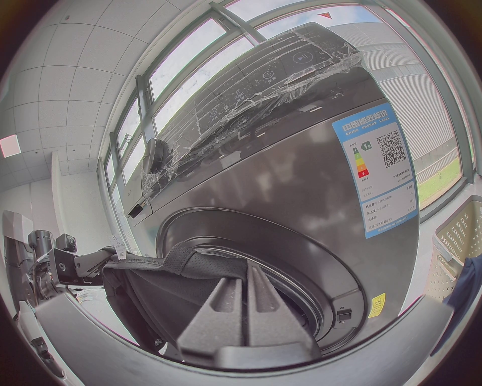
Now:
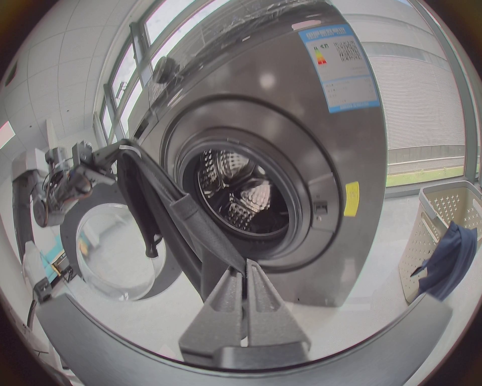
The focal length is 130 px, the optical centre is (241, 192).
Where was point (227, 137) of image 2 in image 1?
[233, 252]
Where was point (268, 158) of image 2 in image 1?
[285, 280]
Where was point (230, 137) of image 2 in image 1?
[238, 253]
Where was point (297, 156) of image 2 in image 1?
[320, 278]
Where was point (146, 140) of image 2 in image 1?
[142, 224]
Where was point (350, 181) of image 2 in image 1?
[377, 294]
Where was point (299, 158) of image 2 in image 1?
[322, 280]
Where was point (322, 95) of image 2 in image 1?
[357, 217]
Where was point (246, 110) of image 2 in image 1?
[256, 230]
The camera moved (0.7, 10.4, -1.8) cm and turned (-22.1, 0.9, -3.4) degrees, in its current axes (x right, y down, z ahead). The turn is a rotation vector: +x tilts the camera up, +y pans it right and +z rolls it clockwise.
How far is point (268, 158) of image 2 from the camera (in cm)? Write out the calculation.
Same point in image 1: (285, 280)
Lens distortion: too large to triangulate
Depth ≈ 19.2 cm
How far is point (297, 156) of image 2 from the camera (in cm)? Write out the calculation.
Same point in image 1: (320, 278)
Lens distortion: too large to triangulate
Depth ≈ 17.2 cm
